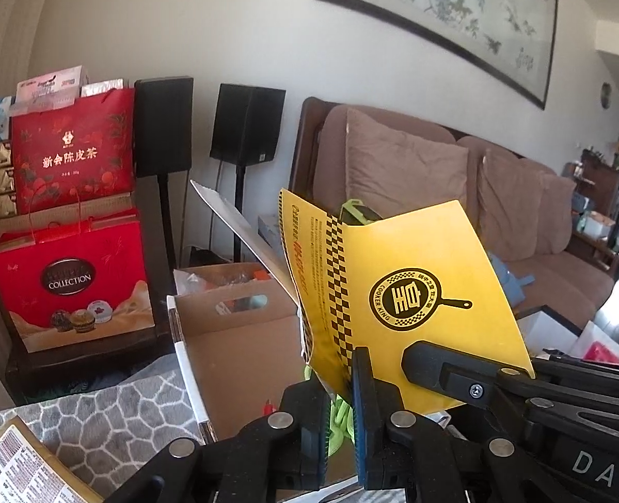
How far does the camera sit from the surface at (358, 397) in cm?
About 9 centimeters
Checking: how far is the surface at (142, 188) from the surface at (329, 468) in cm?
About 86 centimeters
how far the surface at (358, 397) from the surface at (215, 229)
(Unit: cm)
About 102 centimeters
